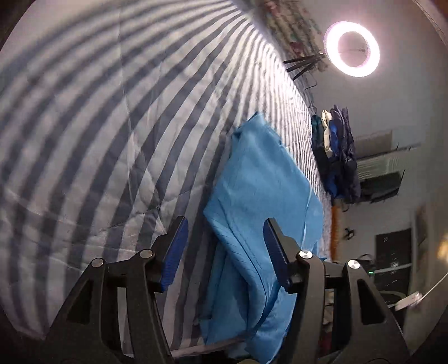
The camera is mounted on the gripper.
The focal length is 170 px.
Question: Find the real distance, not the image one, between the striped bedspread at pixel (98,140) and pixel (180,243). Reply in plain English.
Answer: Measured in 3D, the distance from the striped bedspread at pixel (98,140) to pixel (180,243) is 9.6 cm.

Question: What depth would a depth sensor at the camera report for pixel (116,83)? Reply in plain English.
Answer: Pixel (116,83) lies at roughly 11.3 cm from the camera.

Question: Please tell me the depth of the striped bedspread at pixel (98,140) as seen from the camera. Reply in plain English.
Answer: Measured from the camera, the striped bedspread at pixel (98,140) is 10.1 cm away.

